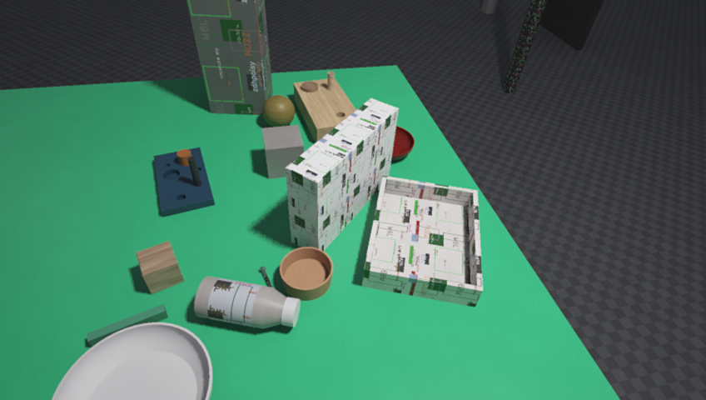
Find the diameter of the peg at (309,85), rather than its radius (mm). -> 32
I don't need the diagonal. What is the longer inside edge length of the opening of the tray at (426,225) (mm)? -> 162
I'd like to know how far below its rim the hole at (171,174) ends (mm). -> 8
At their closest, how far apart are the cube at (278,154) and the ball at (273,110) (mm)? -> 61
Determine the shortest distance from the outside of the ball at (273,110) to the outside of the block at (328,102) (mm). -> 19
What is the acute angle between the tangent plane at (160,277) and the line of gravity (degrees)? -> 0
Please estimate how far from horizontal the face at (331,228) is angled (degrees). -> 90
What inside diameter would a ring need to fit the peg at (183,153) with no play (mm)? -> 20
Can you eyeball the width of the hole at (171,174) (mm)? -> 24
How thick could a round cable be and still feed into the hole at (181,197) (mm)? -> 13
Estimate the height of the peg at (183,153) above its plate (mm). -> 18
